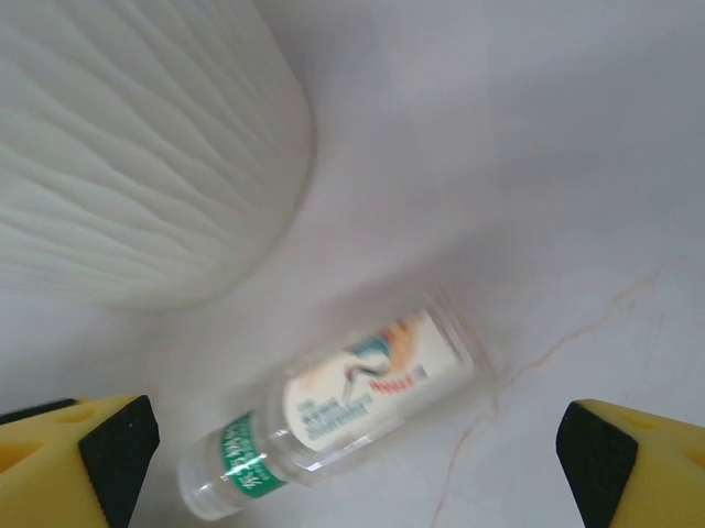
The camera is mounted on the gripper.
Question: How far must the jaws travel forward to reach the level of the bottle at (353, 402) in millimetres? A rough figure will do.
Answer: 65 millimeters

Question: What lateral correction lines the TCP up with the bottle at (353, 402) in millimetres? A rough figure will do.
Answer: Left 1 millimeter

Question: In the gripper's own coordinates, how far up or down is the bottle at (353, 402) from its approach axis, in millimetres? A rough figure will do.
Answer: Down 59 millimeters

